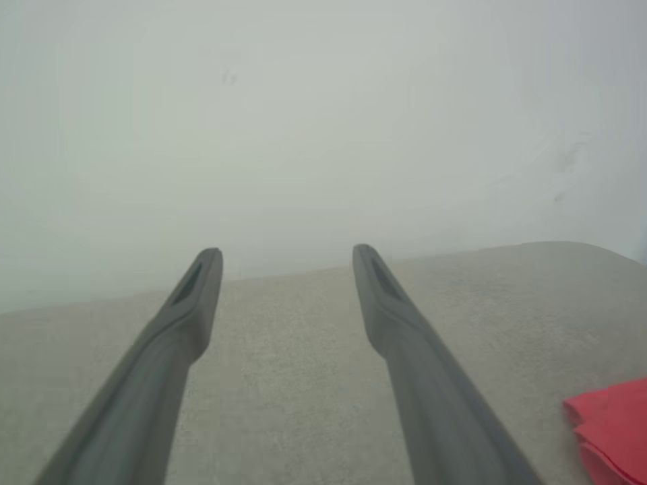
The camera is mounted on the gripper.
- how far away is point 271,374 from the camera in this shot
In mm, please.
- 287mm.
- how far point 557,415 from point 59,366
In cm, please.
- 43cm.
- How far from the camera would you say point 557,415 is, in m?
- 0.27m.
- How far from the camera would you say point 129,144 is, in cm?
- 46cm.
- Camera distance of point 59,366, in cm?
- 29cm.
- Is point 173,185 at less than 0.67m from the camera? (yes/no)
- Yes.
